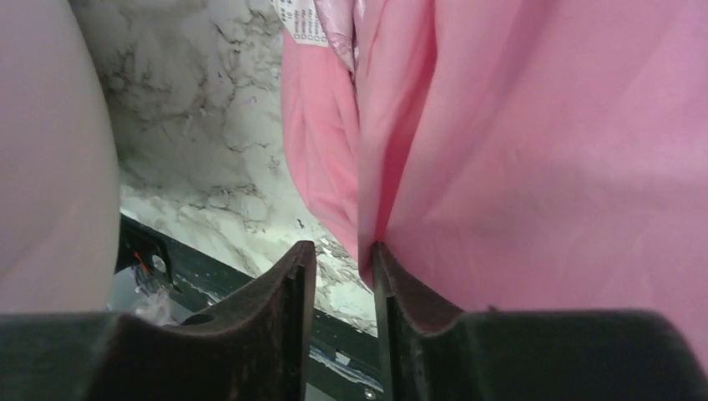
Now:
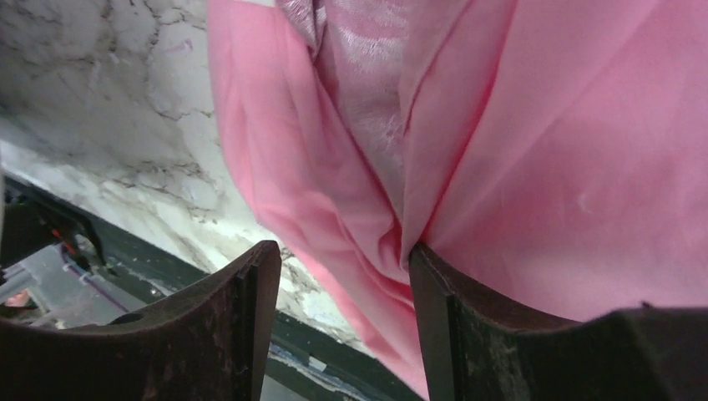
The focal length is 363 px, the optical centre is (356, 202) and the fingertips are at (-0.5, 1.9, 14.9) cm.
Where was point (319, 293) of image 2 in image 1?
[342, 284]
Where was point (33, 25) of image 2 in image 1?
[151, 94]
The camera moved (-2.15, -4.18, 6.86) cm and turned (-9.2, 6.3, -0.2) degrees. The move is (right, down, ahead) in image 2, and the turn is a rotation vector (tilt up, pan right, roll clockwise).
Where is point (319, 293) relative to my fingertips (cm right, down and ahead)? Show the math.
Match in image 1: (342, 284)
Lens distortion: small
Without the rotation = (342, 284) rotated by (9.2, -6.3, 0.2) degrees = (302, 225)
Parallax in y = 225 - 293 = -68 px
Pixels from centre = 225 - 202 = 23 px
Depth = (focal length · move down - pixels from centre · move ahead) / parallax = (363 · (-4.18) - 23 · 6.86) / (-68) = (-1517.34 - 157.78) / (-68) = -1675.12 / (-68) = 24.6 cm
Right of the camera = (x - centre x) · depth / focal length = (319 - 356) · 24.6 / 363 = -2.5 cm
Down from the camera = (y - centre y) · depth / focal length = (293 - 202) · 24.6 / 363 = 6.2 cm
From the fingertips = (right, down, depth) - fingertips = (-2.5, 6.2, 24.6) - (-0.5, 1.9, 14.9) = (-2.0, 4.3, 9.7) cm
Between the fingers? no
